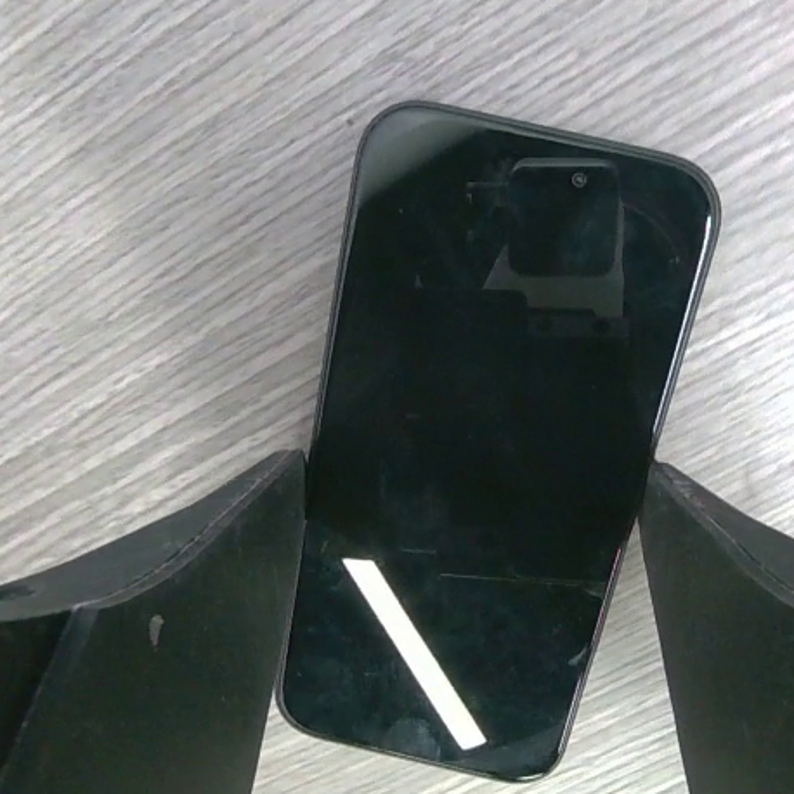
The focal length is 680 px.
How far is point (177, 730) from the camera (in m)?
0.086
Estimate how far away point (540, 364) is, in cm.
13.5
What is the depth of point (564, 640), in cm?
15.2
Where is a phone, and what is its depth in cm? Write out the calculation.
Pixel: (522, 264)
Edge pixels: (318, 408), (643, 480)
Size in the image = √((643 - 318)² + (480 - 408)²) = 333 px
True size ≈ 6.9 cm
Distance = focal length · true size / size in the image = 680 · 6.9 / 333 = 14.1 cm
